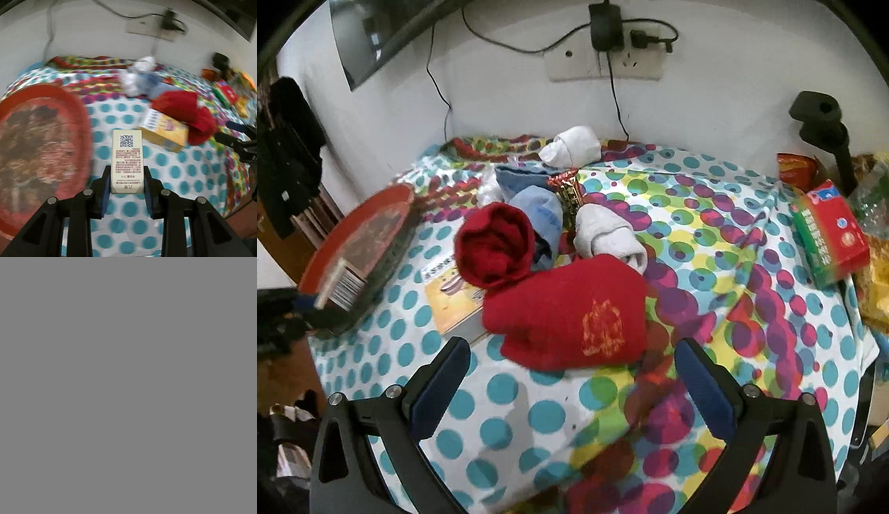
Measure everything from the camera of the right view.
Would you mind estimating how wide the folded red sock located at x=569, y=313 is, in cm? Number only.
6.2
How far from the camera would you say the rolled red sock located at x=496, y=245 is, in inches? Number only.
5.8
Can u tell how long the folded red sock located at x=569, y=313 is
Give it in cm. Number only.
10.0
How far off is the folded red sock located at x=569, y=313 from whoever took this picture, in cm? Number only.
13.1
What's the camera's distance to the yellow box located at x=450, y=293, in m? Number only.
0.176
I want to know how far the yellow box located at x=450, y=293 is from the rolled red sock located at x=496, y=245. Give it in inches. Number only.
2.6
